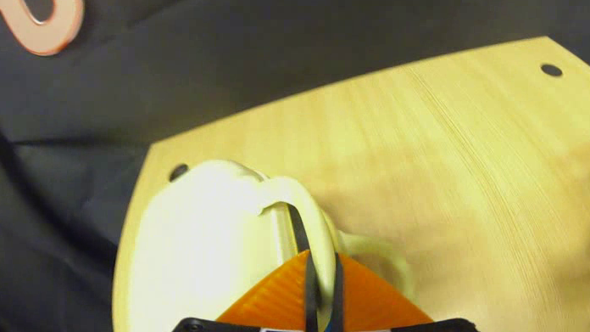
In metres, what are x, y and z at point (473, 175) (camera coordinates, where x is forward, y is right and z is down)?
(0.353, 0.272, 0.023)

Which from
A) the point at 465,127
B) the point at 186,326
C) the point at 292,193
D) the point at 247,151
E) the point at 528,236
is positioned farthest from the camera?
the point at 247,151

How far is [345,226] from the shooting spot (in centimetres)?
39.9

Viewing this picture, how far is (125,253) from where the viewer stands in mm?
517

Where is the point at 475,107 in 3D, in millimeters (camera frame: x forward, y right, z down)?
(417, 339, -119)

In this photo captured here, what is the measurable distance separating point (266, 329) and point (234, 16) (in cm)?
45.0

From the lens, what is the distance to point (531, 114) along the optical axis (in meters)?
0.355

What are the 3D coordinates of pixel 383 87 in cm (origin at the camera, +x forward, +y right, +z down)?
(53.2, 18.8, -19.0)

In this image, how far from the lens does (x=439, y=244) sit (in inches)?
12.46

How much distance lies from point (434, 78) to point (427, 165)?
243mm

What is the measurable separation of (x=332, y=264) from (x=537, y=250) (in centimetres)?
32.0

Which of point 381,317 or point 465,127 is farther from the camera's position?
point 465,127

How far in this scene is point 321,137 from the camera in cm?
51.7

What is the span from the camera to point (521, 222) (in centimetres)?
27.6

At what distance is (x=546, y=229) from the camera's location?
243 mm

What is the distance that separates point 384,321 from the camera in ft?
0.272

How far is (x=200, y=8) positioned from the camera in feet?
1.153

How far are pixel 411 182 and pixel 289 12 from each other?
366 mm

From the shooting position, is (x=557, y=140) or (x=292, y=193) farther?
(x=557, y=140)

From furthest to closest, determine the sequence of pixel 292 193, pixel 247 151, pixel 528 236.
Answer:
pixel 247 151 → pixel 528 236 → pixel 292 193

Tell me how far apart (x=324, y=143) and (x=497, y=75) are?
41.5cm

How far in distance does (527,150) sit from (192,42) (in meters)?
0.612

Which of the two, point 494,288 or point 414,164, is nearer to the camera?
point 494,288
